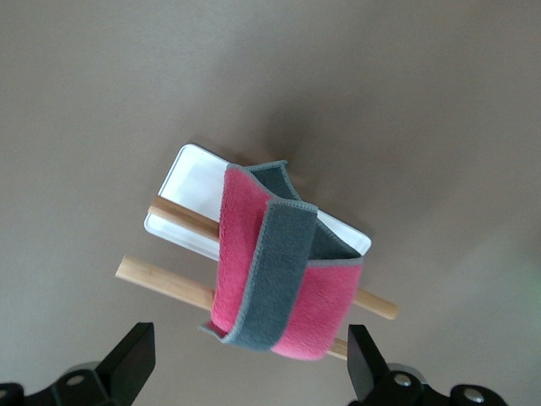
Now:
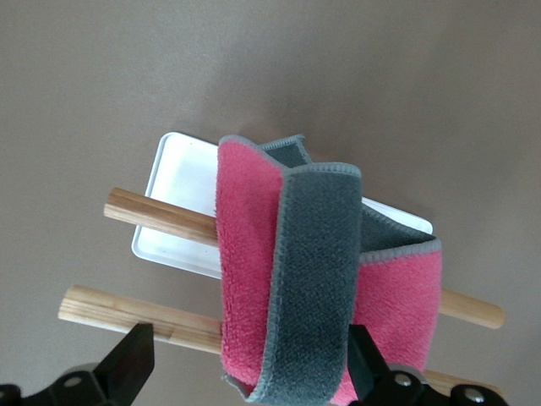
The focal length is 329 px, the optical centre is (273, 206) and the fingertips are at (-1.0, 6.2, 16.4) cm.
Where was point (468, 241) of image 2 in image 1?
[394, 255]
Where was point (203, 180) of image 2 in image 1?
[206, 181]
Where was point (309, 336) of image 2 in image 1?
[267, 307]
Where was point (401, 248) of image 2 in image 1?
[335, 260]
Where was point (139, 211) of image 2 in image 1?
[170, 212]
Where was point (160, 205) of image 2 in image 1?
[185, 210]
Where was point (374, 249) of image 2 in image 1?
[319, 257]
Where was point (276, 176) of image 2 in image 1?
[263, 199]
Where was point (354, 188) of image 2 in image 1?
[311, 220]
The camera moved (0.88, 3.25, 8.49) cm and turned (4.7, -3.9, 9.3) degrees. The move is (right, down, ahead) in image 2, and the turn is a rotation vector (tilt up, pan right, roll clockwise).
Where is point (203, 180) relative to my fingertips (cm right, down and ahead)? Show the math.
Same point in image 1: (206, 181)
Lens distortion: small
With the camera's turn undone = (206, 181) rotated by (-4.7, 3.9, -9.3) degrees = (228, 217)
Disparity in y = 217 - 180 = 37 px
Pixels from centre = 217 - 206 = 11 px
Depth = (focal length * move down - pixels from centre * move ahead) / disparity = (329 * 3.25 - 11 * 8.49) / 37 = (1069.25 - 93.39) / 37 = 975.86 / 37 = 26.4 cm
Right of the camera = (x - centre x) * depth / focal length = (203 - 273) * 26.4 / 329 = -5.6 cm
Down from the camera = (y - centre y) * depth / focal length = (180 - 206) * 26.4 / 329 = -2.1 cm
Offset = (right, down, depth) - fingertips = (-5.6, -2.1, 26.4) - (-1.0, 6.2, 16.4) = (-4.6, -8.3, 10.0) cm
Is that point where the fingertips would close? no
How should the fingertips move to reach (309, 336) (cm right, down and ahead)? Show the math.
Same point in image 1: (267, 307)
Lens distortion: small
With the camera's turn undone = (267, 307) rotated by (-4.7, 3.9, -9.3) degrees = (309, 335)
Disparity in y = 335 - 336 = -1 px, too small to triangulate
Estimated depth: about 14.2 cm
Right of the camera = (x - centre x) * depth / focal length = (309 - 273) * 14.2 / 329 = 1.6 cm
Down from the camera = (y - centre y) * depth / focal length = (336 - 206) * 14.2 / 329 = 5.6 cm
Offset = (right, down, depth) - fingertips = (1.6, 5.6, 14.2) - (-1.0, 6.2, 16.4) = (2.6, -0.6, -2.2) cm
Is that point where the fingertips would close? maybe
